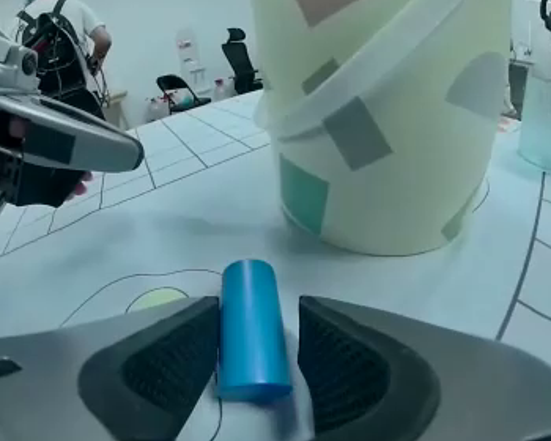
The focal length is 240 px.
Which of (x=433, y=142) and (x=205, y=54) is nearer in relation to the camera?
(x=433, y=142)

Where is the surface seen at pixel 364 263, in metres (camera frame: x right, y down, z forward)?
(0.057, 0.029, 0.152)

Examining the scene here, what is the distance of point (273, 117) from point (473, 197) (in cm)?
14.2

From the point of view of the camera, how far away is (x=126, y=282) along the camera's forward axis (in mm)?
155

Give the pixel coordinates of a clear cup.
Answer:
[548,120]

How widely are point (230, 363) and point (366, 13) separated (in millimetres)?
162

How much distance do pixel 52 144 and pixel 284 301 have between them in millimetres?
166

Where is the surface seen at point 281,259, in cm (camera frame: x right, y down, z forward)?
(0.4, 2.6, 16.3)

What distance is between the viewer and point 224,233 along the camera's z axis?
0.617ft

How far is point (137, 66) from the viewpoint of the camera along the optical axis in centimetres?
238.4

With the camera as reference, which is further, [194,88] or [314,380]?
[194,88]

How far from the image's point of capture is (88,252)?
0.181 metres

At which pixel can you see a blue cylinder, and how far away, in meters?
(254, 326), 0.103 meters

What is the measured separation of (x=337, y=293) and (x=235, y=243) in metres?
0.082

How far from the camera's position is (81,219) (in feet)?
0.729

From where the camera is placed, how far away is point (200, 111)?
542mm

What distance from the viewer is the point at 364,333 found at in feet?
0.238

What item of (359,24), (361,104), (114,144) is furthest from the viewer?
(114,144)

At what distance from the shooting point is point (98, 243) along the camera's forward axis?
0.624 ft
